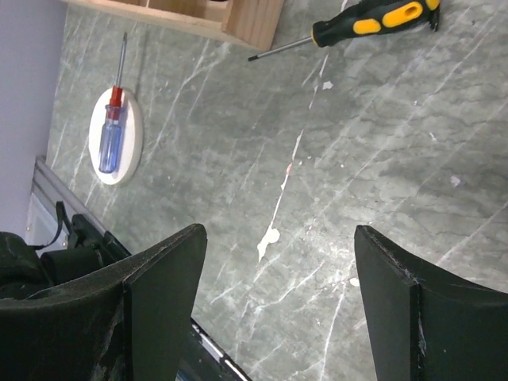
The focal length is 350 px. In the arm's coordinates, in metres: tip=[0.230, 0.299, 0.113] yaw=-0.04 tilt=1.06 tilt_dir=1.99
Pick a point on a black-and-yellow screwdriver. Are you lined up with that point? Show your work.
Black-and-yellow screwdriver: pixel (379, 16)
Where the gripper would land, going straight down: (380, 220)
Offset right in the picture ≈ 0.013 m
Offset up in the picture ≈ 0.123 m
Picture right, in the arm's axes = (cos(yaw), sin(yaw)) = (cos(-0.04), sin(-0.04)) = (0.999, -0.040)
Picture up, in the arm's axes = (-sin(yaw), cos(yaw)) = (0.040, 0.999)
Move = offset right × picture right + offset up × picture up = 0.013 × (0.999, -0.040) + 0.123 × (0.040, 0.999) = (0.018, 0.122) m
Goal = tip + move = (0.230, 0.299) + (0.018, 0.122) = (0.248, 0.421) m
Length of the move = √(0.018² + 0.122²) = 0.123 m
Lined up (within 0.02 m)? 0.123 ≥ 0.02, so no
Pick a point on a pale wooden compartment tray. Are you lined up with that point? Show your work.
Pale wooden compartment tray: pixel (238, 21)
Where the gripper would land, going straight down: (380, 220)
Offset right in the picture ≈ -0.087 m
Offset up in the picture ≈ 0.144 m
Picture right, in the arm's axes = (cos(yaw), sin(yaw)) = (cos(-0.04), sin(-0.04)) = (0.999, -0.040)
Picture up, in the arm's axes = (-sin(yaw), cos(yaw)) = (0.040, 0.999)
Move = offset right × picture right + offset up × picture up = -0.087 × (0.999, -0.040) + 0.144 × (0.040, 0.999) = (-0.081, 0.147) m
Goal = tip + move = (0.230, 0.299) + (-0.081, 0.147) = (0.149, 0.446) m
Length of the move = √((-0.081)² + 0.147²) = 0.168 m
Lined up (within 0.02 m)? 0.168 ≥ 0.02, so no
